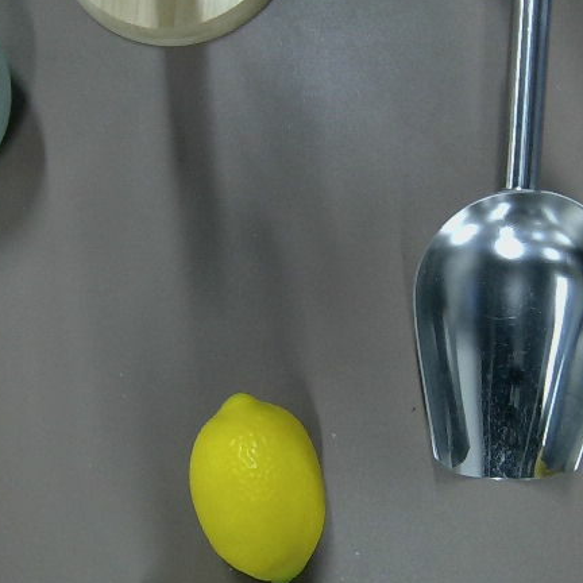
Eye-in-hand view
The depth at the lemon is 0.286 m.
The real-world width of the lemon is close to 0.070 m.
Looking through the camera, the metal scoop is about 0.306 m away.
